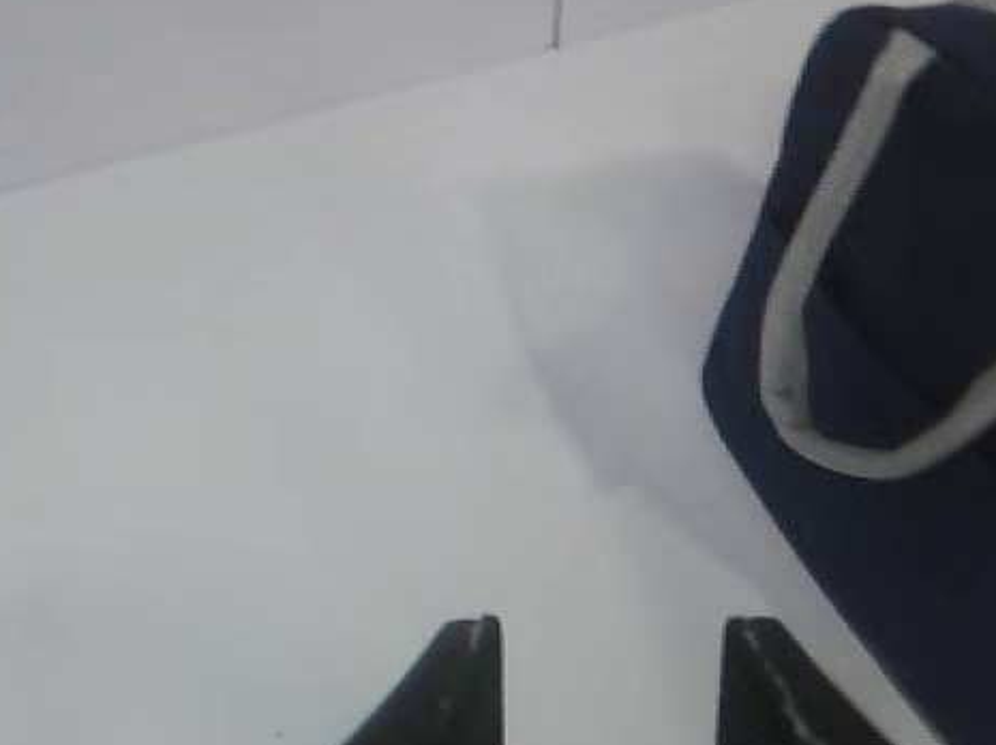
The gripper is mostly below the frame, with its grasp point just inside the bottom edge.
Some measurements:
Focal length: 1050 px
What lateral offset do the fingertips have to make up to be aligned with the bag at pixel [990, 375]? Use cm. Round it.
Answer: That's 11 cm right.
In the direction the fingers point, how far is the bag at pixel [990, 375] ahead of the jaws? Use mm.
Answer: About 197 mm.
